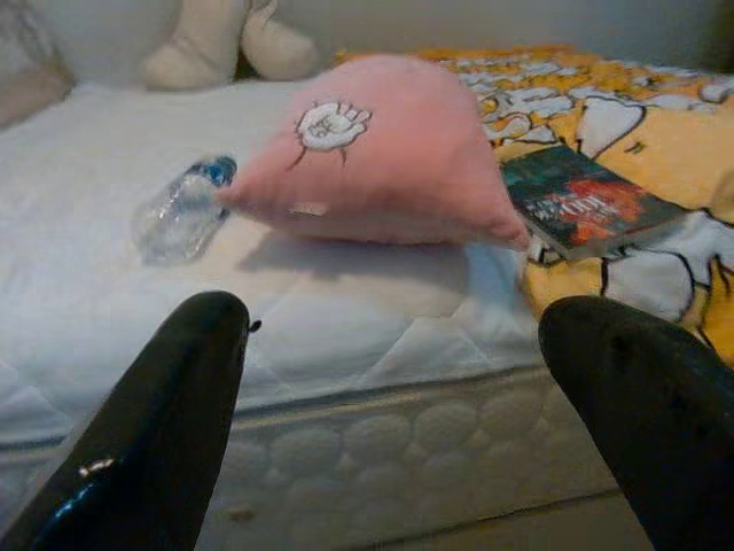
**Question:** What is the depth value of pixel <721, 310>?
**Answer:** Approximately 44 cm

**Question:** From pixel <470, 280>, how far is pixel <383, 321>?
**Answer:** Approximately 10 cm

**Question:** How far apart are pixel <721, 310> and pixel <474, 496> in real space, point to point?
**Answer:** Approximately 31 cm

**Question:** Ranking pixel <195, 255> and pixel <521, 181> by distance from the camera, which comes out farther?
**Answer:** Pixel <521, 181>

**Question:** Report the depth value at pixel <470, 280>.
**Answer:** Approximately 45 cm

**Question:** What's the z-distance of pixel <383, 321> from the camera?
**Answer:** Approximately 42 cm

